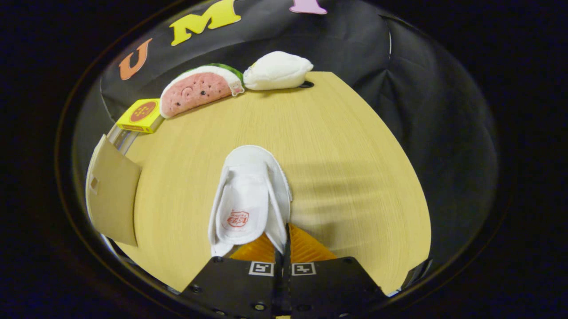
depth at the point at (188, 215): 169 millimetres.
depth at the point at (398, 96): 456 millimetres.
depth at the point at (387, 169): 189 millimetres.
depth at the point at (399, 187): 168 millimetres.
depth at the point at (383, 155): 204 millimetres.
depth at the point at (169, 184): 205 millimetres.
